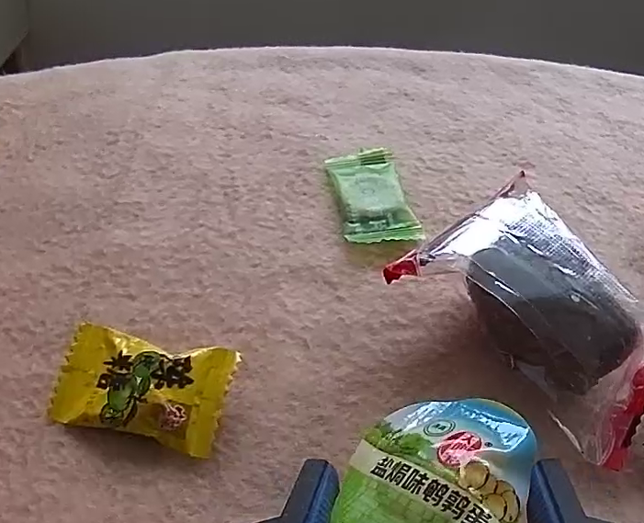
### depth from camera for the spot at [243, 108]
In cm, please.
It's about 22.9 cm away.

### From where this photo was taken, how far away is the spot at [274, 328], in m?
About 0.152 m from the camera.

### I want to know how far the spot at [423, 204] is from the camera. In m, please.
I'd estimate 0.190 m.

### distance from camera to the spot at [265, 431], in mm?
Looks like 131 mm.

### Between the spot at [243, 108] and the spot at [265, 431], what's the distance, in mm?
approx 144 mm

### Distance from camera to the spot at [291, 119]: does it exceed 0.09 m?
yep

